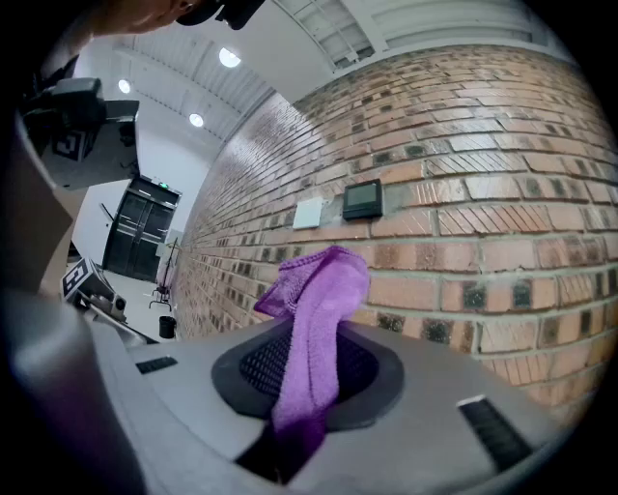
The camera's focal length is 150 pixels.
Depth of the purple cloth from the viewer?
3.5 in
I want to know how far point 256,158 is from the camera.
35.9 in
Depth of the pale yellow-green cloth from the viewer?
not in view
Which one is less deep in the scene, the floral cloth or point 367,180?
no floral cloth visible
